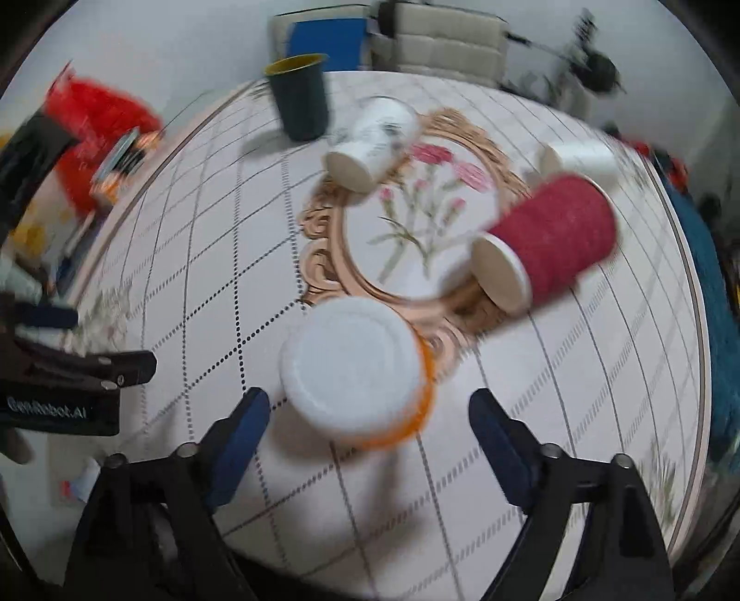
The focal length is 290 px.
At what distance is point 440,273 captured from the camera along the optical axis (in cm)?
18.6

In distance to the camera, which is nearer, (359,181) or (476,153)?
(359,181)

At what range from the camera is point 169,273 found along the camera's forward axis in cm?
20.5

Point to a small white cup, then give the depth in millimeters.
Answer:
(582, 159), 180 millimeters

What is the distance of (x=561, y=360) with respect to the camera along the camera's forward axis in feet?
0.512

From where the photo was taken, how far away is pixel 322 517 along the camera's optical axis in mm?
131

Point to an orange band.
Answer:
[423,403]

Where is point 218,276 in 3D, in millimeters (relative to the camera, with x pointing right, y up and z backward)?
(-116, 28, -198)

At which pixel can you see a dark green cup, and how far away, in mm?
(298,104), 217 mm

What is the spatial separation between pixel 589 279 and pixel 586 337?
51 millimetres

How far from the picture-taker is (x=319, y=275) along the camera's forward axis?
7.54 inches

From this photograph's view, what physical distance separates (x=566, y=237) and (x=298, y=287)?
17.6 centimetres

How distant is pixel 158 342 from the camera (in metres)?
0.180

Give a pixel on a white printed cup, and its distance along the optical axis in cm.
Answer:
(370, 143), 17.6 cm

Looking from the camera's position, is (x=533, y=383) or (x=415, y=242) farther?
(x=415, y=242)

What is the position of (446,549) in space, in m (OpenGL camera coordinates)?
(0.046, -0.138, -0.118)

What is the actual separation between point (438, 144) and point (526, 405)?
0.806ft

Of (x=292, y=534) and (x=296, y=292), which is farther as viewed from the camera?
(x=296, y=292)

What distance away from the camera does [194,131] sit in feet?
1.032

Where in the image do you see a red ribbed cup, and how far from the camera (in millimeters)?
(550, 241), 136 millimeters

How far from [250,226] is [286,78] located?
0.150 m

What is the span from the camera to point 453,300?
17.8 cm
